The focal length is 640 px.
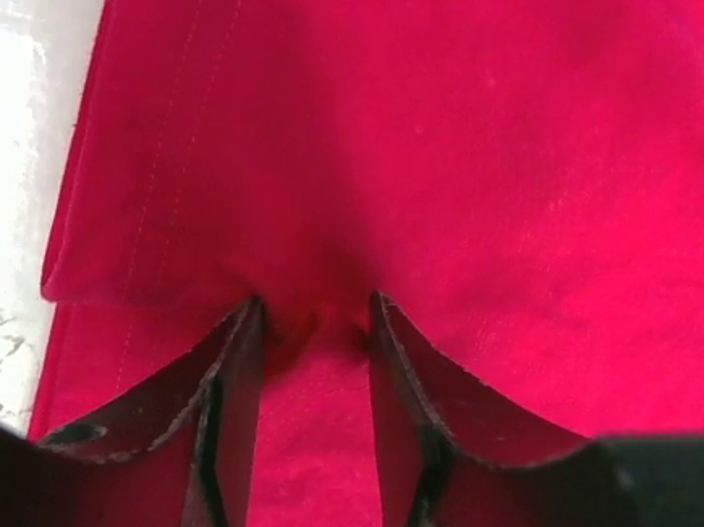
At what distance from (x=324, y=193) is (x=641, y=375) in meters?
0.112

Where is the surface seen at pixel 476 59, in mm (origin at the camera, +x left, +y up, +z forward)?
(-28, 47, 143)

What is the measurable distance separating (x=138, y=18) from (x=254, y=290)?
2.48 inches

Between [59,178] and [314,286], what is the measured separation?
61mm

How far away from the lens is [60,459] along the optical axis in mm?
41

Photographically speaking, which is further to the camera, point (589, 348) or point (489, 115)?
point (589, 348)

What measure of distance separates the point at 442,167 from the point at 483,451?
94mm

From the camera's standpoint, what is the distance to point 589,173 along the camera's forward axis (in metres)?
0.161

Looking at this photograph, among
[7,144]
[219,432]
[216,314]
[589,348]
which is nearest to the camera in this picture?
[219,432]

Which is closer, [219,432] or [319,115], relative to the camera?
[219,432]

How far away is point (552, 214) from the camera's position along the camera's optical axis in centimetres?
16.2

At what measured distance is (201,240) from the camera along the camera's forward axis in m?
0.137

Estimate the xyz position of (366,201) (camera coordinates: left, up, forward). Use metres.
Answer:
(-0.003, 0.015, 0.147)

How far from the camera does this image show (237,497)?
0.105 m

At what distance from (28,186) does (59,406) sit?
0.172 feet

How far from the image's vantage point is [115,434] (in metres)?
0.072

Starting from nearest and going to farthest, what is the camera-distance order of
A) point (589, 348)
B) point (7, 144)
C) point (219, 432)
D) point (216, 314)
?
point (219, 432), point (7, 144), point (216, 314), point (589, 348)

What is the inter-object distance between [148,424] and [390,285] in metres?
0.088

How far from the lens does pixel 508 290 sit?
166 mm

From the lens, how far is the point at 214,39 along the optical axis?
0.412 ft

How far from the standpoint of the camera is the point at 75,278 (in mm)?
132

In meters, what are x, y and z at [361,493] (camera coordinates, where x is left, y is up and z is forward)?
(-0.002, -0.064, 0.180)

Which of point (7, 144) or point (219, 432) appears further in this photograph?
point (7, 144)
